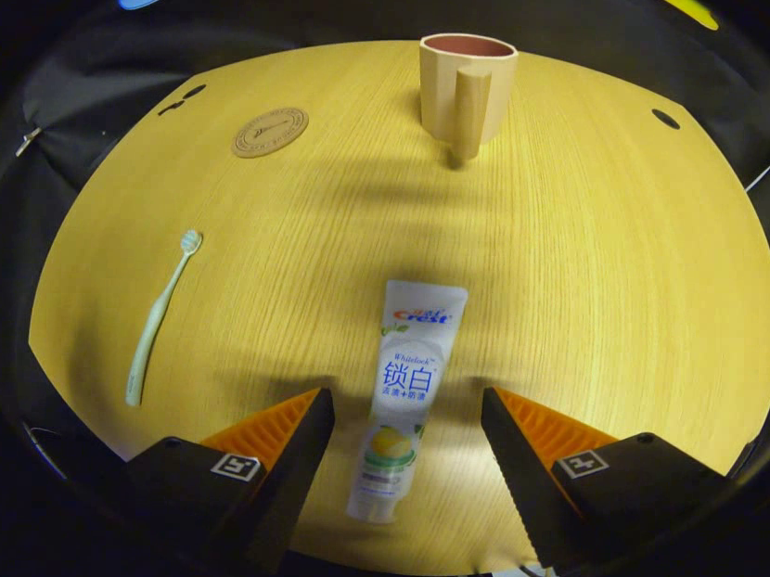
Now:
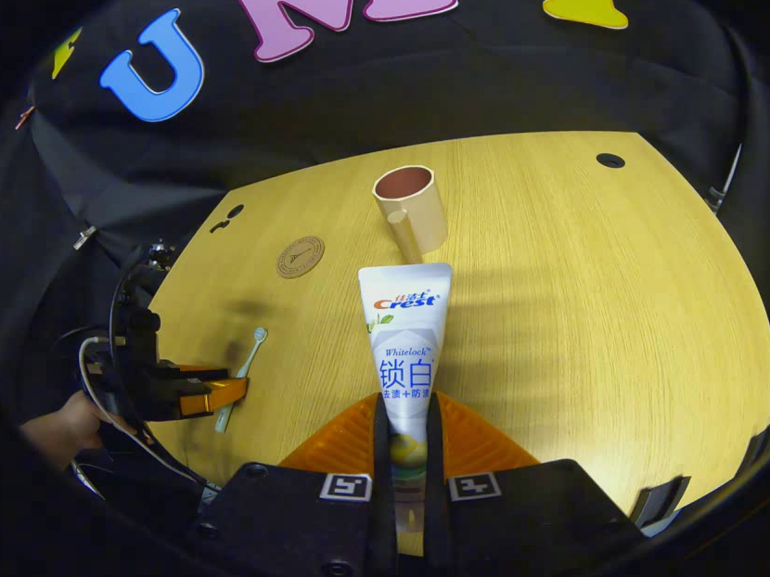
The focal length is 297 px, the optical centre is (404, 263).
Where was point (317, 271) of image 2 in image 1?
[294, 149]
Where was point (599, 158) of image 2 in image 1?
[655, 112]
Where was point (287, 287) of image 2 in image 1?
[243, 169]
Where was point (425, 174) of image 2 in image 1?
[496, 47]
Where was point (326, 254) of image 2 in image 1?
[309, 129]
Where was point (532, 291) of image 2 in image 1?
[617, 229]
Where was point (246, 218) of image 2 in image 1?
[205, 98]
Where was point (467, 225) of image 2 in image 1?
[522, 127]
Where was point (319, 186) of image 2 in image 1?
[309, 64]
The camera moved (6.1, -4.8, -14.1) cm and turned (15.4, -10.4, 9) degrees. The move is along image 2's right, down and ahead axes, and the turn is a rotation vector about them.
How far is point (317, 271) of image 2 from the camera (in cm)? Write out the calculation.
In image 1: (294, 149)
Lens distortion: too large to triangulate
Estimated depth: about 43.2 cm
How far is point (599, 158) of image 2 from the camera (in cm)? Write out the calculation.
In image 1: (655, 112)
Lens distortion: too large to triangulate
Estimated depth: about 44.3 cm
